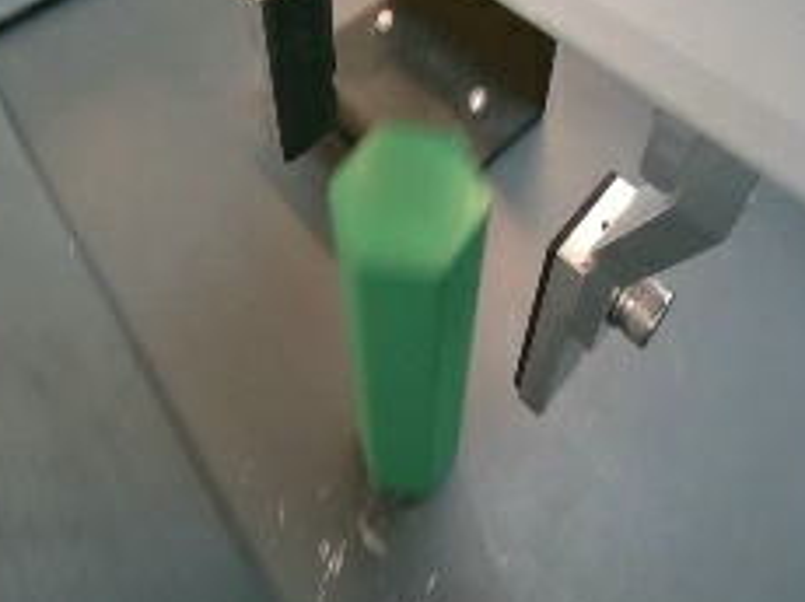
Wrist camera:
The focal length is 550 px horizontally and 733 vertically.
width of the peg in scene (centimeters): 3.4
